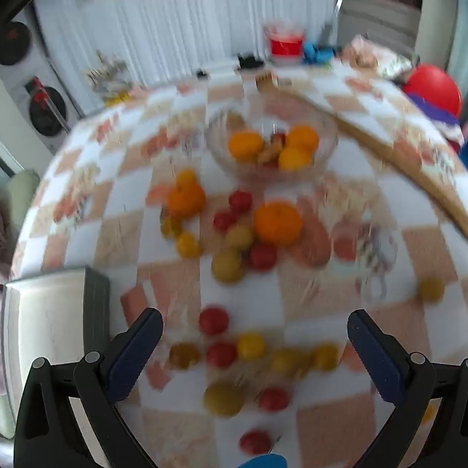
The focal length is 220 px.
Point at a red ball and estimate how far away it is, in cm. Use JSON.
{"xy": [214, 319], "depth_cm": 17.0}
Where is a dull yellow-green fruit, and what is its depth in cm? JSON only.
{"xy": [224, 400], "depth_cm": 13.4}
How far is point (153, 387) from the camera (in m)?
0.150
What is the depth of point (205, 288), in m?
0.190
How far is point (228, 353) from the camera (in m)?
0.161
